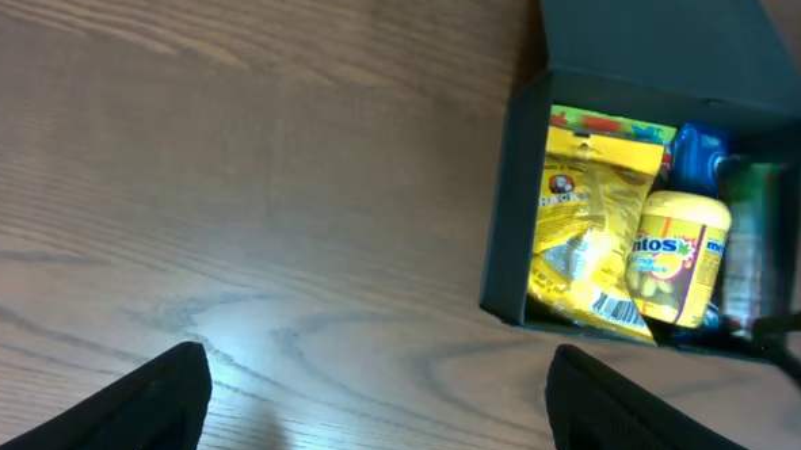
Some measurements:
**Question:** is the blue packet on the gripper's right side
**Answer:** Yes

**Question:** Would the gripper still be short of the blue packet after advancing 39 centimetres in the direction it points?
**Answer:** No

